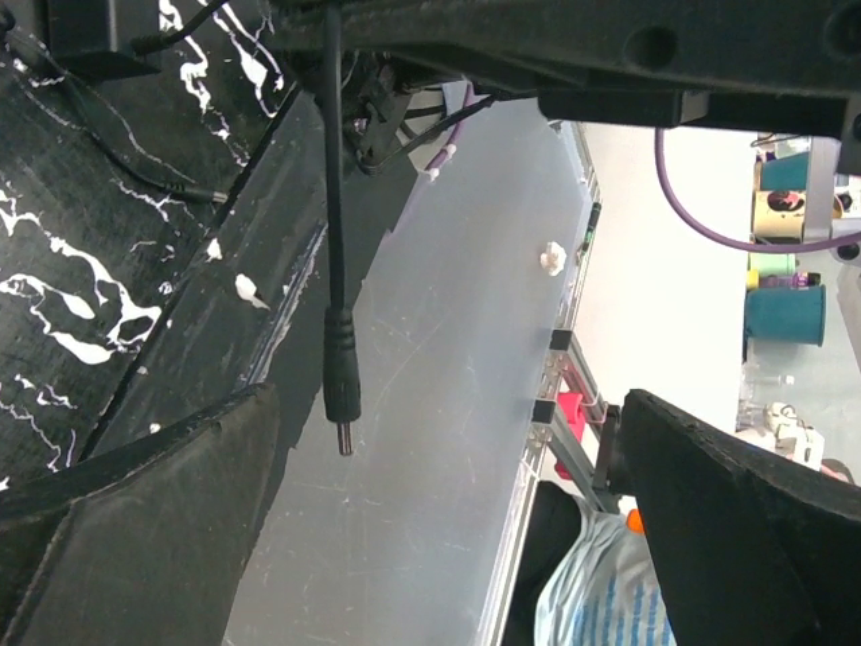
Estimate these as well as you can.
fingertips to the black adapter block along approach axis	0.145 metres.
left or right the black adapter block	Left.
